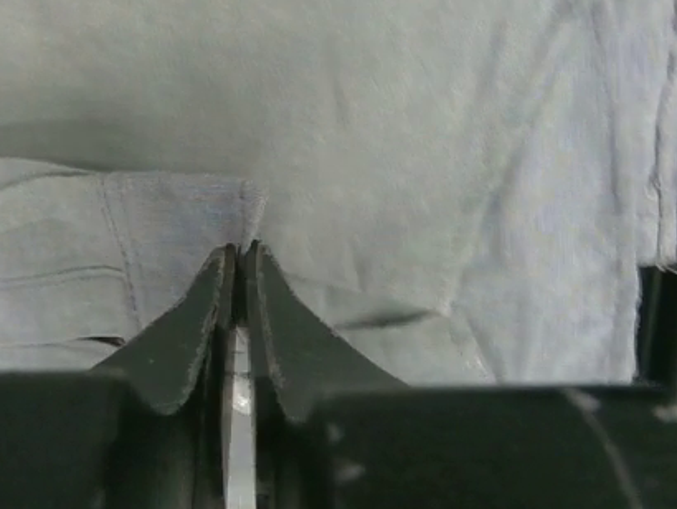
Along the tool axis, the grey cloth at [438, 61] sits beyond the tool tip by 6 cm.
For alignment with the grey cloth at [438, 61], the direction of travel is right.
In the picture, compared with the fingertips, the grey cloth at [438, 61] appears higher.
